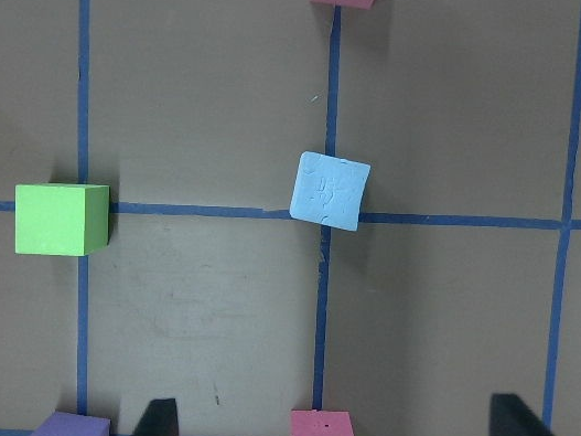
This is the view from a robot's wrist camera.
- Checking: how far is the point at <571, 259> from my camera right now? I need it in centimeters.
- 51.7cm from the camera.
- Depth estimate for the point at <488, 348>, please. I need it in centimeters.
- Maybe 52.3cm.
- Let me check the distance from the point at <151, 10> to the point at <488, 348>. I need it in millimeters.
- About 475mm, straight-line.
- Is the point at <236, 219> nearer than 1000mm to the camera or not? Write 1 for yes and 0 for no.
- 1
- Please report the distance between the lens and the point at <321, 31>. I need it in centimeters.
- 49.7cm from the camera.
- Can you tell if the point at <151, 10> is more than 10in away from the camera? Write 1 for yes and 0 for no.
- 1
